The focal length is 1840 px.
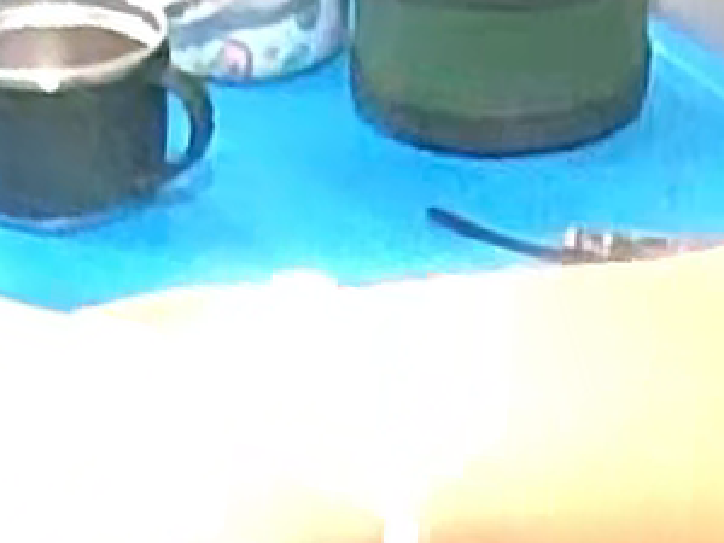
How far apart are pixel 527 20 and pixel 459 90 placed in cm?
5.2

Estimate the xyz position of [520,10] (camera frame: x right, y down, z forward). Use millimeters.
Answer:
(74, -124, 902)

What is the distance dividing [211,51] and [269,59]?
3.2 centimetres

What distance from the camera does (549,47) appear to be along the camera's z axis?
3.034ft

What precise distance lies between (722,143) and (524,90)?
9.8cm

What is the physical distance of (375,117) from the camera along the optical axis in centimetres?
95.6

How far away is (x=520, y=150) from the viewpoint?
913 millimetres

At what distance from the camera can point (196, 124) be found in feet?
2.779

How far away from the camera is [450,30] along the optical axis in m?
0.909

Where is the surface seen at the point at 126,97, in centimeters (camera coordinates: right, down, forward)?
(-10.6, -7.8, 82.6)

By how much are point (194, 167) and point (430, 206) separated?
111 millimetres

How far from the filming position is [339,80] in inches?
39.81

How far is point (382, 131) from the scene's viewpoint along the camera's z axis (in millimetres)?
958

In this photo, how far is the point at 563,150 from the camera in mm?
914

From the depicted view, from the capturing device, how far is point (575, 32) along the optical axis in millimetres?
927

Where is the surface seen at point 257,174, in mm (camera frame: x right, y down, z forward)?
(-52, -47, 908)
